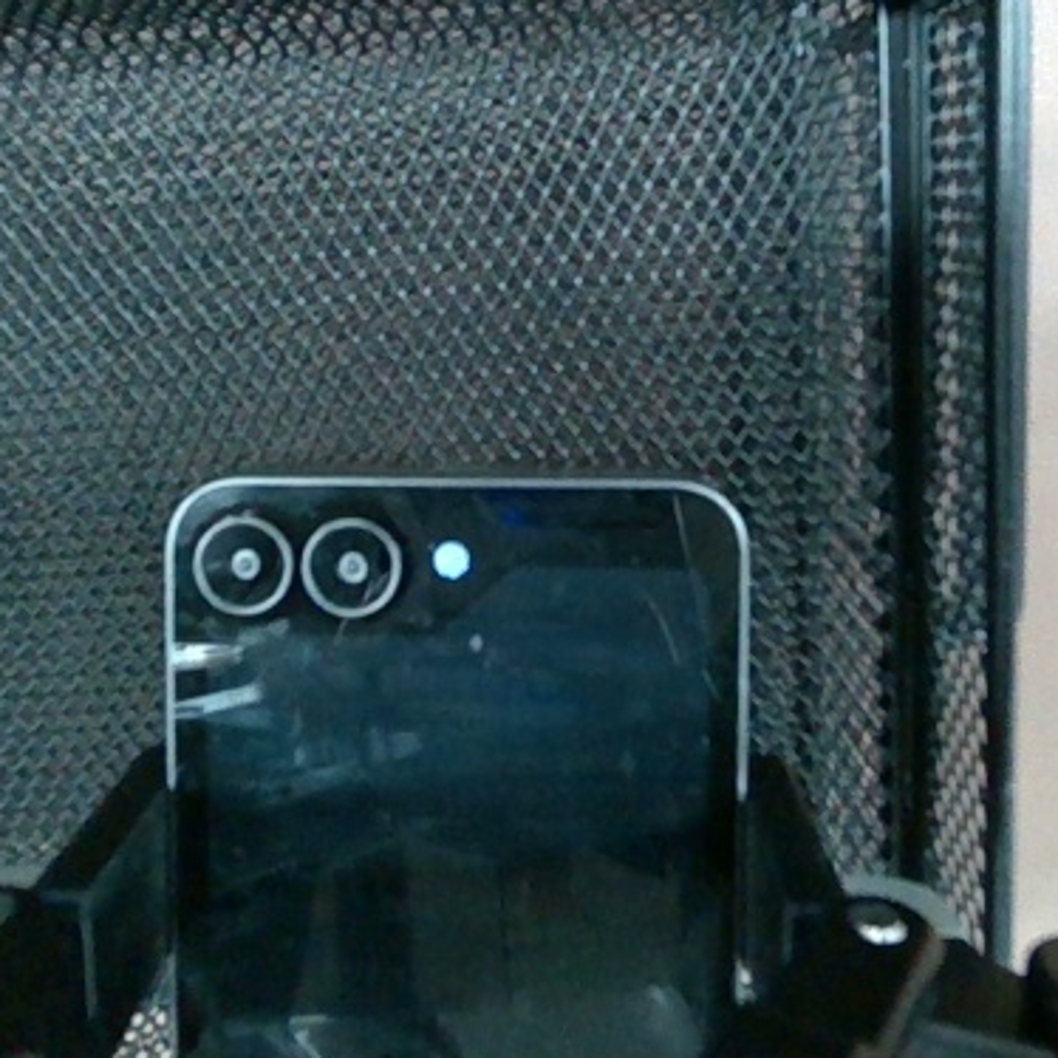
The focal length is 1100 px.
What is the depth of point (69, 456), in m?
0.276
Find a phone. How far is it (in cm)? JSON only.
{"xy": [459, 691], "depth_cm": 14.2}
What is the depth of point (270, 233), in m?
0.267
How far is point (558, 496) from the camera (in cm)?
14.1
